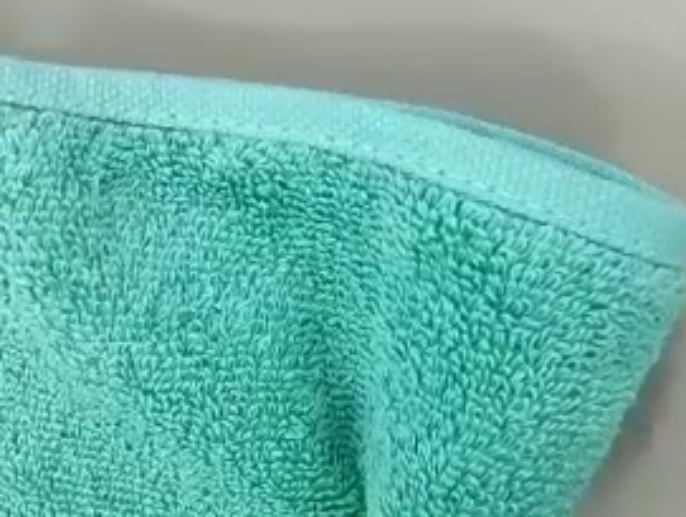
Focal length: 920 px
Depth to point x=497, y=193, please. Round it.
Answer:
About 11 centimeters.
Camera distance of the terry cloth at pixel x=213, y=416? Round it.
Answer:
About 14 centimeters.
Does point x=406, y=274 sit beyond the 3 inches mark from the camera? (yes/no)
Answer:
Yes.
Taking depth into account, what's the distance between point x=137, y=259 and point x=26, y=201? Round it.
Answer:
About 2 centimeters.
